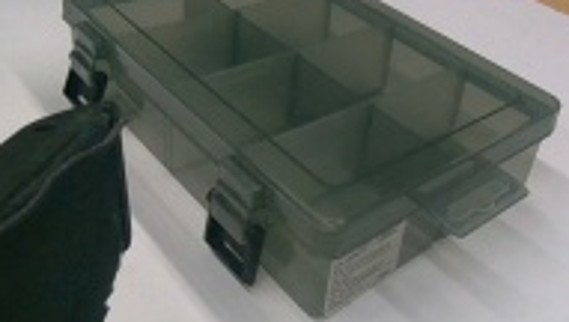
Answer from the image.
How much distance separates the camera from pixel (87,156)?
7.9 cm
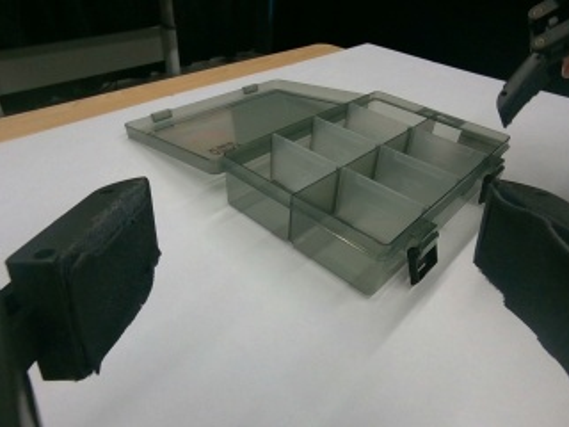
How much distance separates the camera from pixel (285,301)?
21.7 cm
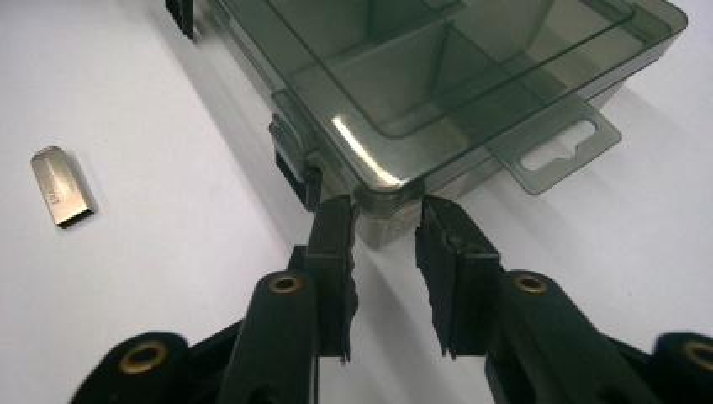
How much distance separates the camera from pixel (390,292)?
12.6 cm
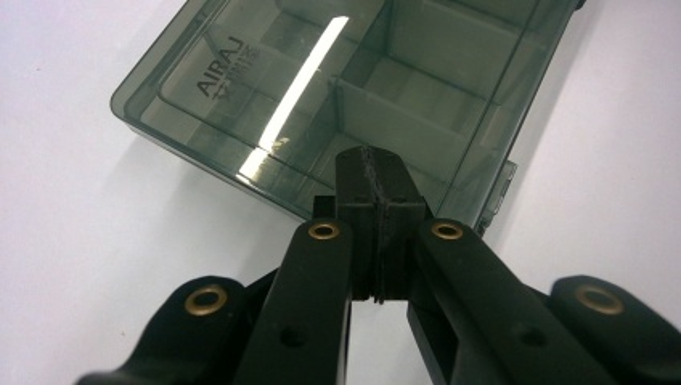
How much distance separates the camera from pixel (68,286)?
15.4 cm
